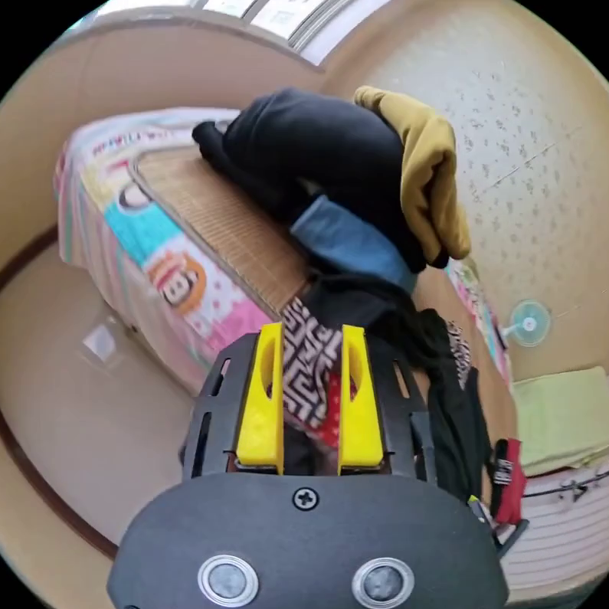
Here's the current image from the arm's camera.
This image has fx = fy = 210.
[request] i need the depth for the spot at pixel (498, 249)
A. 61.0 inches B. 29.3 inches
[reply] A.
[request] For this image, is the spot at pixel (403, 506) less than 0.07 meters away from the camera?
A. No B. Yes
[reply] B.
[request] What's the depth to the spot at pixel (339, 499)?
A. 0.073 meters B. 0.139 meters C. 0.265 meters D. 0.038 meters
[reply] D.
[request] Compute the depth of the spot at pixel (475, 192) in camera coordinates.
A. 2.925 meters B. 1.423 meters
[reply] B.
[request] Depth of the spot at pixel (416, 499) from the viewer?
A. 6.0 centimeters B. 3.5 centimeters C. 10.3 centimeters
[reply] B.
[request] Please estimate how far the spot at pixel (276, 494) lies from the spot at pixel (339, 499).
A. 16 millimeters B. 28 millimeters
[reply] A.
